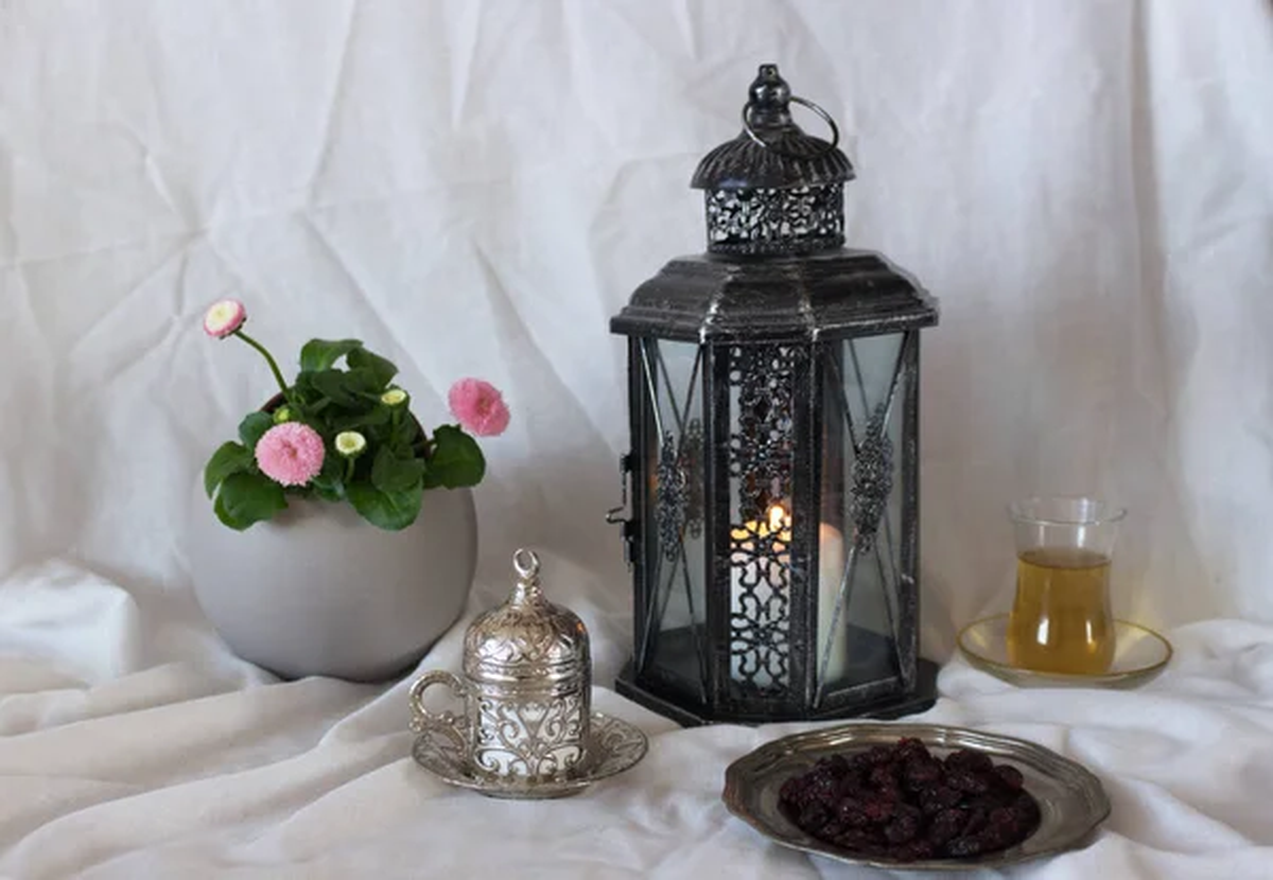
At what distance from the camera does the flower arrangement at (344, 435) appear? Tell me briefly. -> The flower arrangement at (344, 435) lies at roughly 50.5 in from the camera.
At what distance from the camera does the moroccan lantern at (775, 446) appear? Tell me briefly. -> The moroccan lantern at (775, 446) lies at roughly 49.5 in from the camera.
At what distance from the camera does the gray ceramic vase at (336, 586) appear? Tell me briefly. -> The gray ceramic vase at (336, 586) lies at roughly 51.3 in from the camera.
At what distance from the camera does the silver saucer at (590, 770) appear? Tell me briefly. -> The silver saucer at (590, 770) lies at roughly 47.4 in from the camera.
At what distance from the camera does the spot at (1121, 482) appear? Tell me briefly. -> The spot at (1121, 482) lies at roughly 58.5 in from the camera.
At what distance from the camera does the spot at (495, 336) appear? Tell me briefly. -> The spot at (495, 336) lies at roughly 59.0 in from the camera.
